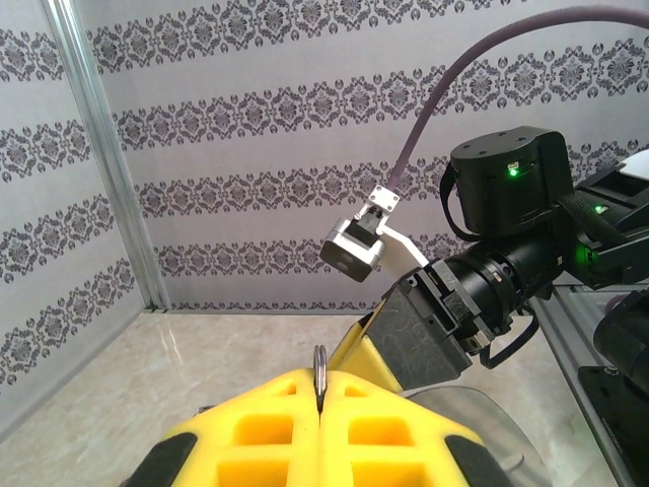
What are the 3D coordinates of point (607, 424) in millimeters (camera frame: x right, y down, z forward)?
(300, 184, 407)

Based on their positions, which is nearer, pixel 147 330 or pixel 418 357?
pixel 418 357

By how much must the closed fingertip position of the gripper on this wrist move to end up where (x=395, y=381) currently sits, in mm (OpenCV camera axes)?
(40, 37, 116)

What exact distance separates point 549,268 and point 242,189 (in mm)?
559

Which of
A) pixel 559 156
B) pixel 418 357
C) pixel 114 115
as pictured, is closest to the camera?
pixel 418 357

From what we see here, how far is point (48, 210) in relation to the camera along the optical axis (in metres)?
0.64

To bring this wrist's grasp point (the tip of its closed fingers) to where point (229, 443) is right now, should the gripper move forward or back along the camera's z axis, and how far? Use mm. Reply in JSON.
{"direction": "back", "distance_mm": 29}

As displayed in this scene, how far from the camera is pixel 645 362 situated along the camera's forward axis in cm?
33.3

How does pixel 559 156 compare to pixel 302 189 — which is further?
pixel 302 189

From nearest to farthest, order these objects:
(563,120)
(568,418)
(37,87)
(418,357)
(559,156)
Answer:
(418,357) < (559,156) < (568,418) < (563,120) < (37,87)

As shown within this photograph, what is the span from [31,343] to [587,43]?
2.982 ft

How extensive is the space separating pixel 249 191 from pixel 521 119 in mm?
458

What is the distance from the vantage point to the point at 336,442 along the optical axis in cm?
6.3

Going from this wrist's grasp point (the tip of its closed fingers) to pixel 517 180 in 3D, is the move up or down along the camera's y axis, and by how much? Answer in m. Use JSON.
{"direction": "up", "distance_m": 0.076}

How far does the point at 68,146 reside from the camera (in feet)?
2.22

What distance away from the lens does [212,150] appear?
71.3 cm

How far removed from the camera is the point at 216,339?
2.199ft

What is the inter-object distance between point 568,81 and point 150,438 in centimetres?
73.3

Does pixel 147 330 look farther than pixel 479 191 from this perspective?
Yes

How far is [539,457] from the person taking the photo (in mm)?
396

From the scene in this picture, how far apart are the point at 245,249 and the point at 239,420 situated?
0.72m

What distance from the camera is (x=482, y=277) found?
0.25 m

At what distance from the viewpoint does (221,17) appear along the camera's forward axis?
24.33 inches

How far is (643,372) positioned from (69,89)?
2.854 feet

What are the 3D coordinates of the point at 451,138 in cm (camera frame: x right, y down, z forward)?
(20.9, -16.9, 61.9)

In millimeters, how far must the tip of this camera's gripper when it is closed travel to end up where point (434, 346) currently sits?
141

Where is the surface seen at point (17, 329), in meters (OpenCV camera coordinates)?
(-0.441, 0.121, 0.580)
